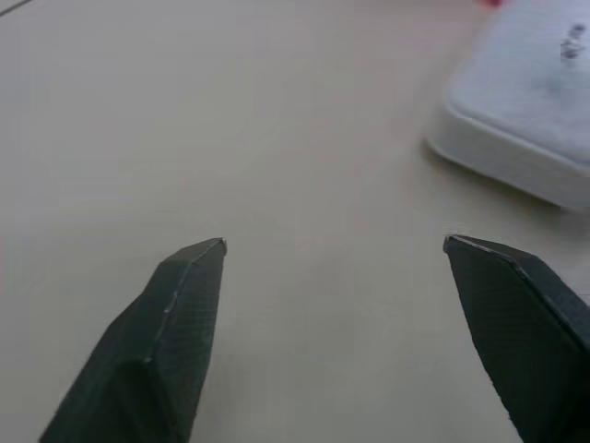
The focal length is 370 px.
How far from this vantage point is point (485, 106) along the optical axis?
151 millimetres

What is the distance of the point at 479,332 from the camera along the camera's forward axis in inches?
3.22

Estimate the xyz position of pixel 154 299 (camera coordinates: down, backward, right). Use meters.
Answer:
(0.013, -0.063, -0.024)

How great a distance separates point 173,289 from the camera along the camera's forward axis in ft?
0.214

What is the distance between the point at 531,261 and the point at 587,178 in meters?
0.099

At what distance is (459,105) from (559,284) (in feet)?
0.358

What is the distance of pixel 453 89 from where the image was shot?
159 mm

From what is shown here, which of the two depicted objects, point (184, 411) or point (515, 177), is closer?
point (184, 411)

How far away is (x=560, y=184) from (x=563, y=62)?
6.7cm

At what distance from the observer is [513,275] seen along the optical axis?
0.228ft

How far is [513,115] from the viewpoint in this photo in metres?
0.148

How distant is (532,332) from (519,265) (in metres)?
0.013

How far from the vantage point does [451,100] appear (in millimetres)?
156

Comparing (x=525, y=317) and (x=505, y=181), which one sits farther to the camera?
(x=505, y=181)

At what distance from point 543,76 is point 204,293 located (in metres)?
0.178

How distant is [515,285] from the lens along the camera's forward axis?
68mm

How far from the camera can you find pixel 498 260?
7.5 cm

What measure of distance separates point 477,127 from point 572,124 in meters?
0.037

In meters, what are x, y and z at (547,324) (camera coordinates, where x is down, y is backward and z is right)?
(0.017, -0.060, 0.042)

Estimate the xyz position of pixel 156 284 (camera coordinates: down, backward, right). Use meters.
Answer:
(0.011, -0.066, -0.025)
